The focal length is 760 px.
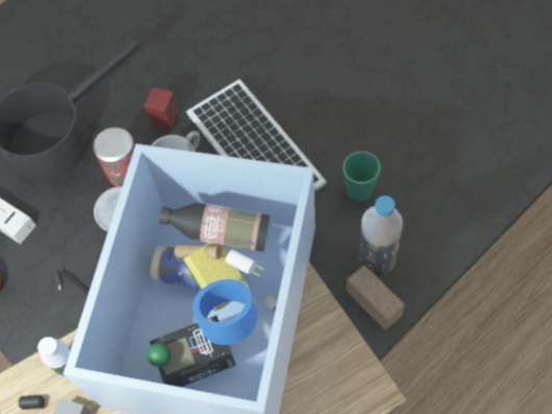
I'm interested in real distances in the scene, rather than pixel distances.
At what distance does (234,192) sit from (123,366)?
0.362m

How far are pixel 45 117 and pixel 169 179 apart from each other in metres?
0.404

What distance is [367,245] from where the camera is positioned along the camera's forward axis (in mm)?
1281

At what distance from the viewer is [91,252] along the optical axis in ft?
4.695

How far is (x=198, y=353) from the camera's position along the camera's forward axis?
124.2cm

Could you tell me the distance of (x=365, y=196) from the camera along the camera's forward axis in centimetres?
142.6

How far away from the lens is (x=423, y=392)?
6.722 ft

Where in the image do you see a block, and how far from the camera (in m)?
(71, 412), 1.244 m

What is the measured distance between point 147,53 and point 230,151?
0.323 m

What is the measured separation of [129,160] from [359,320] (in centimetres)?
51.7

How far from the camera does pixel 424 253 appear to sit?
4.558ft

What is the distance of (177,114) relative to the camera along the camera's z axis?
5.127 ft

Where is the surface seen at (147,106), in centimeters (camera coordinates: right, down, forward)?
(-25.1, -19.8, 149.8)

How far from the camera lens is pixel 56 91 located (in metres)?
1.512

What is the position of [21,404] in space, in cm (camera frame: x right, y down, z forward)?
(-43.5, 33.7, 127.3)

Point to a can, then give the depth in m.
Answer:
(114, 153), 1.400 m

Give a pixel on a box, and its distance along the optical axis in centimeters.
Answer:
(374, 297), 129.6 centimeters
